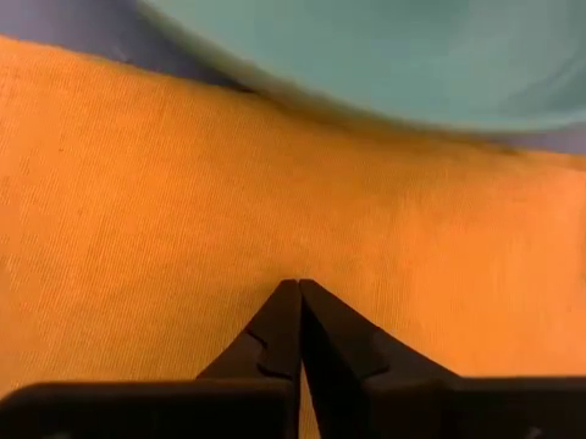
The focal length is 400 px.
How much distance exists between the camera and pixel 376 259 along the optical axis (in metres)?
0.119

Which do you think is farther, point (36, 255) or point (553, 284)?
point (553, 284)

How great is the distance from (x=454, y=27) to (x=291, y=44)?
2.37 inches

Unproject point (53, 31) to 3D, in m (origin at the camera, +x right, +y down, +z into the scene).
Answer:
(-0.069, -0.055, 0.108)

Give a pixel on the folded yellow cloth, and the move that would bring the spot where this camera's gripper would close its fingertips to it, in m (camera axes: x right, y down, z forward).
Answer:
(169, 232), offset (-0.033, -0.017, -0.006)

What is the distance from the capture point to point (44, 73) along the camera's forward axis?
104mm

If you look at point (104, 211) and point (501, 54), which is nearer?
point (104, 211)

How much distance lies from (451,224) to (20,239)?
0.123 metres

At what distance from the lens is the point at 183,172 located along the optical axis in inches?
4.30

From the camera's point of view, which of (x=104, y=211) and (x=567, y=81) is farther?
(x=567, y=81)

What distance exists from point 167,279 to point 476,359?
93 millimetres

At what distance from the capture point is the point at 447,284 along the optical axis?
12.4 centimetres

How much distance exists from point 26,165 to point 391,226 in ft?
0.342

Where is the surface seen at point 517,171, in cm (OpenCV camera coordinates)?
(7.4, -1.6, 13.7)

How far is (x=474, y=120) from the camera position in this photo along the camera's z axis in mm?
111

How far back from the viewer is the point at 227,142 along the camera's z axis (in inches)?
4.53

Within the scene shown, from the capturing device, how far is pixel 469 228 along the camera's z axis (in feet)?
0.427

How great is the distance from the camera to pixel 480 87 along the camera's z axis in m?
0.135
